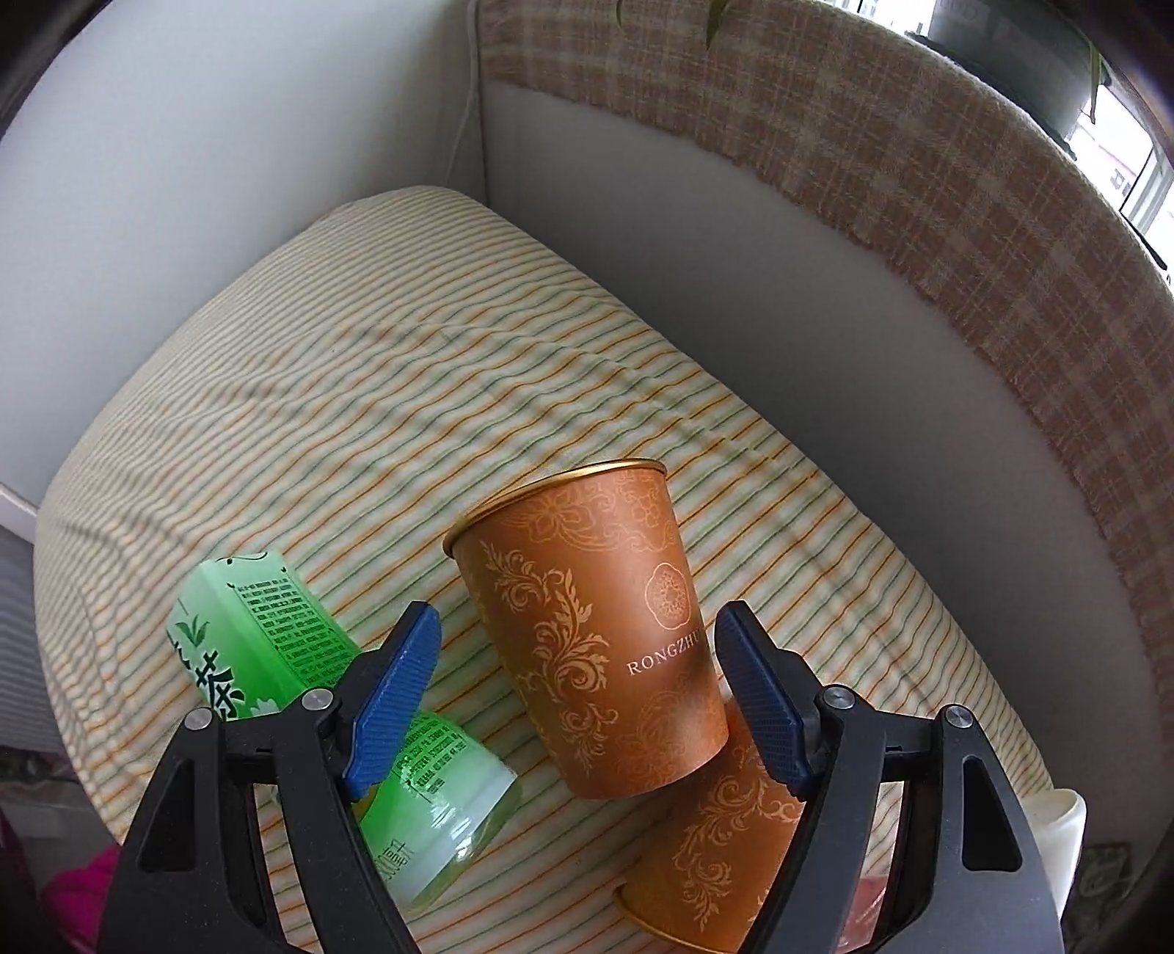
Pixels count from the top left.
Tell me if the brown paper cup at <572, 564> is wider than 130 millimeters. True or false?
false
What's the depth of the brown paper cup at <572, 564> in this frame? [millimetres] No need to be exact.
106
